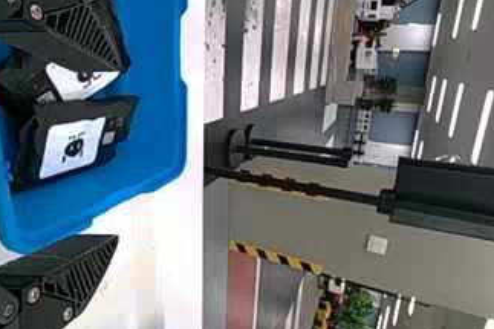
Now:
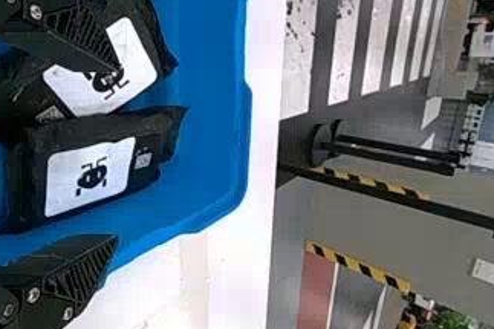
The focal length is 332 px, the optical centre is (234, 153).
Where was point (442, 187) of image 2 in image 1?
[339, 178]
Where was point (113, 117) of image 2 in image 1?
[89, 102]
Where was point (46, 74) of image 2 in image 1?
[48, 67]
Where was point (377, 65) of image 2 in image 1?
[281, 74]
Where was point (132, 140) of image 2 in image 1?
[103, 119]
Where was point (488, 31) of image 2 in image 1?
[368, 47]
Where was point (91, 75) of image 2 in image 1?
[76, 70]
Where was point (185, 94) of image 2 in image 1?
[137, 88]
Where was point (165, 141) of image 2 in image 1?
[125, 123]
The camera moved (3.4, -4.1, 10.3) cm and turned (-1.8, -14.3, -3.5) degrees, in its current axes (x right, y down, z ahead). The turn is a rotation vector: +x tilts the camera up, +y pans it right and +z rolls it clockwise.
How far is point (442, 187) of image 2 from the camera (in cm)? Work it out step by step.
In image 1: (339, 178)
Lens distortion: small
Corrected for the turn = (339, 178) rotated by (1.8, 14.3, 3.5) degrees = (438, 180)
Parallax in y = 180 - 187 = -7 px, too small to triangulate
Depth ≈ 223.8 cm
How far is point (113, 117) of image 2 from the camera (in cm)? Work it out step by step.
In image 1: (89, 102)
Lens distortion: small
Corrected for the turn = (89, 102) rotated by (1.8, 14.3, 3.5) degrees = (183, 89)
Parallax in x = 183 - 113 = 70 px
Pixels from centre = 183 - 234 = -51 px
Depth = (focal length · move right - pixels from centre · move ahead) / parallax = (332 · 3.4 - (-51) · 10.3) / 70 = (1128.8 - (-525.3)) / 70 = 1654.1 / 70 = 23.6 cm
